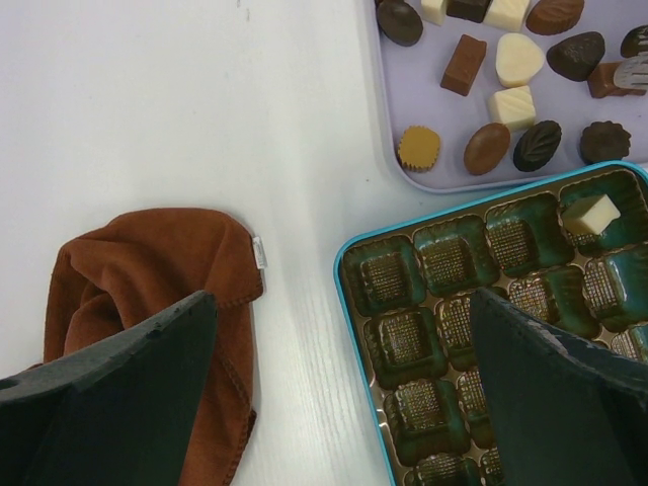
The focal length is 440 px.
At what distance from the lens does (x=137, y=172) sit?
1.138ft

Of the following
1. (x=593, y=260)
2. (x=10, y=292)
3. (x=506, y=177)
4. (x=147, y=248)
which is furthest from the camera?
(x=10, y=292)

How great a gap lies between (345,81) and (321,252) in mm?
127

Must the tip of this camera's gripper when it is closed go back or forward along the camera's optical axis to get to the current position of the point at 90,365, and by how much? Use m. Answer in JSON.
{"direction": "back", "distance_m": 0.062}

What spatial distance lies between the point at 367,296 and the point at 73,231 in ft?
0.781

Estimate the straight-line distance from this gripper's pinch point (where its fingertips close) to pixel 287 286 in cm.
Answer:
16.8

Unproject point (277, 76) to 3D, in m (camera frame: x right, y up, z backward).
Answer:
(-0.034, 0.126, -0.333)

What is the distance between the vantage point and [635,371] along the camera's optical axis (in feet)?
0.251

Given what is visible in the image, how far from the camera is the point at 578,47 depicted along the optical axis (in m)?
0.275

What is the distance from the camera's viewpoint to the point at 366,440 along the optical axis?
291 millimetres

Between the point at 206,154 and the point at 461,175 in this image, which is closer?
the point at 461,175

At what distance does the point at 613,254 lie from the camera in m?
0.248

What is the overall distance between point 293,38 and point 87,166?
19.1cm

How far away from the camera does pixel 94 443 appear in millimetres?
78

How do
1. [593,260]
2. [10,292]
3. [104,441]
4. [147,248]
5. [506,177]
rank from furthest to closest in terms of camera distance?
[10,292], [147,248], [506,177], [593,260], [104,441]

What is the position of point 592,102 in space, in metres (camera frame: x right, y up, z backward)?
(0.182, 0.095, -0.284)

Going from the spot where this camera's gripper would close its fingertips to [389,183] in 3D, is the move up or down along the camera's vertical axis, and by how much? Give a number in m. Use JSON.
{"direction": "up", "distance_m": 0.061}

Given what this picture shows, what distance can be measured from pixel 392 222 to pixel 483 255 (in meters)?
0.066

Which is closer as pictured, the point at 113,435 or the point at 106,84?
the point at 113,435

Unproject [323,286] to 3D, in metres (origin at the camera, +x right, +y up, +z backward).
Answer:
(0.000, -0.030, -0.309)

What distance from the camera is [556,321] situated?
26.2 centimetres

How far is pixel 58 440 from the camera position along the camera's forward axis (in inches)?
2.71

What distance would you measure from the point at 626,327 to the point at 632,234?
0.055m

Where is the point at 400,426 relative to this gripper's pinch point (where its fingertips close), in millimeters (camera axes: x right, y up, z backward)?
(42, -95, -119)

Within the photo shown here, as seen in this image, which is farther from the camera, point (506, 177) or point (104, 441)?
point (506, 177)

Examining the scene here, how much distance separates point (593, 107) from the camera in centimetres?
28.4

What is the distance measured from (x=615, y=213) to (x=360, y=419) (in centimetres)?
20.5
